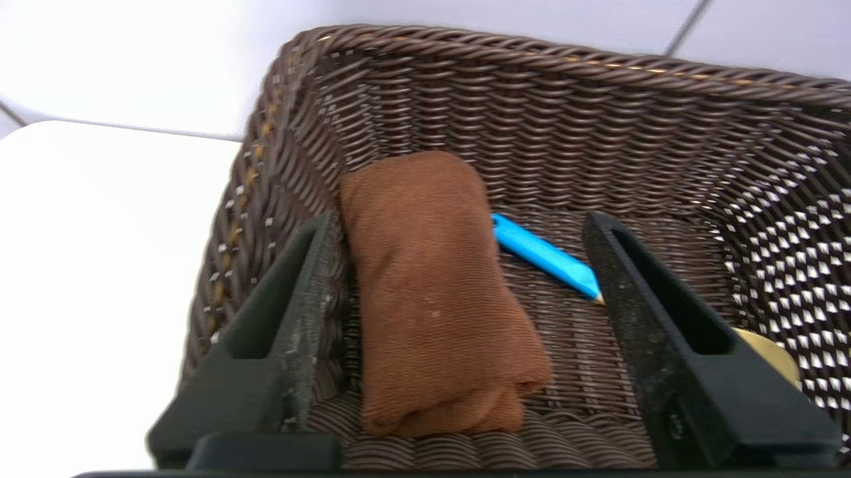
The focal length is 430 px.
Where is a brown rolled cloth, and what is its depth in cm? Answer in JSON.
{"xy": [432, 291], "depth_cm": 18.4}
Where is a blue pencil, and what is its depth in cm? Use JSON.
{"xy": [544, 256], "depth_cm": 24.7}
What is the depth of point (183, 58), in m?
0.239
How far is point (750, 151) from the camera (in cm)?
23.5
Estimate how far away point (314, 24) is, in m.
0.211
